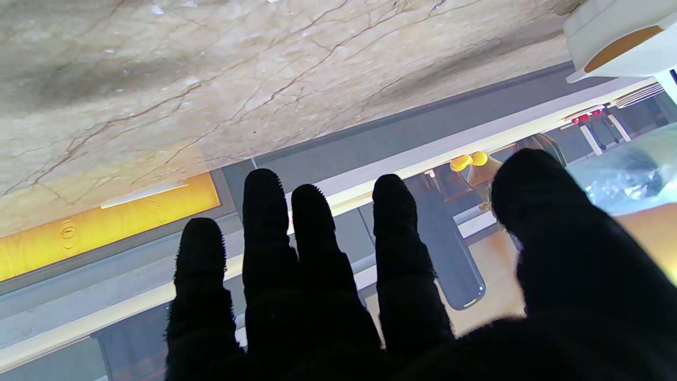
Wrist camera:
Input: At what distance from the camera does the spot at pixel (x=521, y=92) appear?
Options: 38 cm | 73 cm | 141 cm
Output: 73 cm
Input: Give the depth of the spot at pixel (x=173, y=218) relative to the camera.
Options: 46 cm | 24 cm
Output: 46 cm
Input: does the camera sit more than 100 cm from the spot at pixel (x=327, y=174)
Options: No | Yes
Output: No
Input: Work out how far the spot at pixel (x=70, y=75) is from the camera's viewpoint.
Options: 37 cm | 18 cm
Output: 18 cm
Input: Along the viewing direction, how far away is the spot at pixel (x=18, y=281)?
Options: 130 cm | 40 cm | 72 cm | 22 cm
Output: 40 cm
